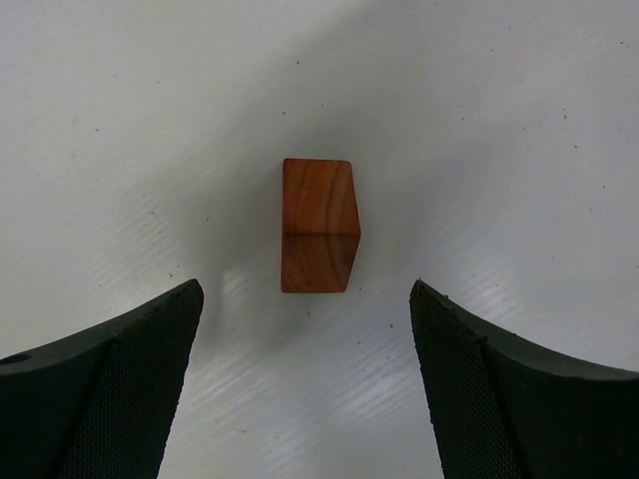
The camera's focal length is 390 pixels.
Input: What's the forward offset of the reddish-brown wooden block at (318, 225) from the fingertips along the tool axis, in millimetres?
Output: 17 millimetres
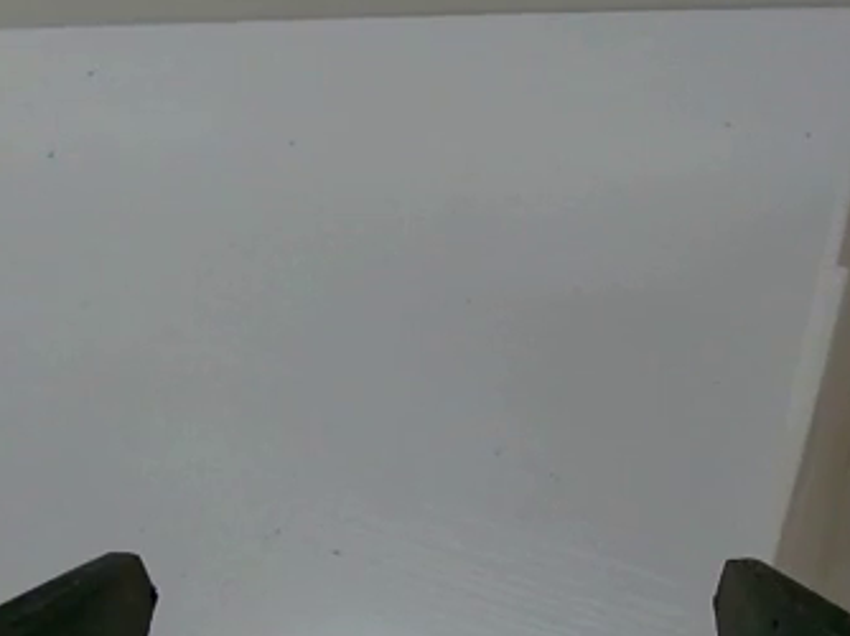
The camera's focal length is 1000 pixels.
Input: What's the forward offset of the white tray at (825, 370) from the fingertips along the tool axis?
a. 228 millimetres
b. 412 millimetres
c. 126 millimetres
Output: c. 126 millimetres
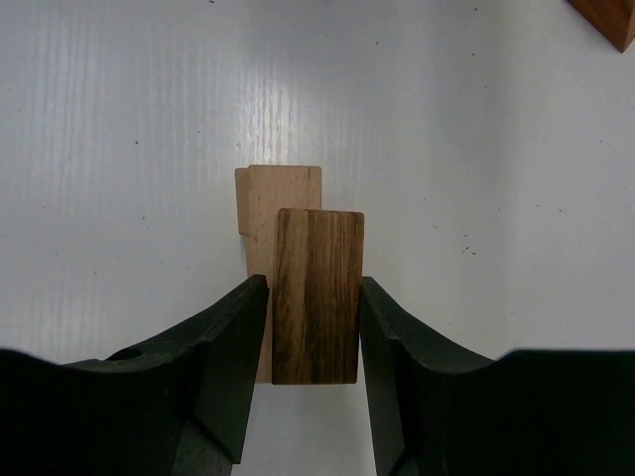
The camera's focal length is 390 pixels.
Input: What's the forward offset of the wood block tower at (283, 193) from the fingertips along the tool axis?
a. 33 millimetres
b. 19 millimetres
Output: a. 33 millimetres
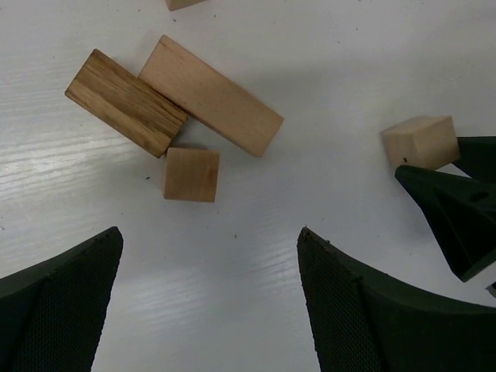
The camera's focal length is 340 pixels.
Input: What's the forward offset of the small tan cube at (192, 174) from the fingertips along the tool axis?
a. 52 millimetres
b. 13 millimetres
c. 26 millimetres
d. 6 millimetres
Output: a. 52 millimetres
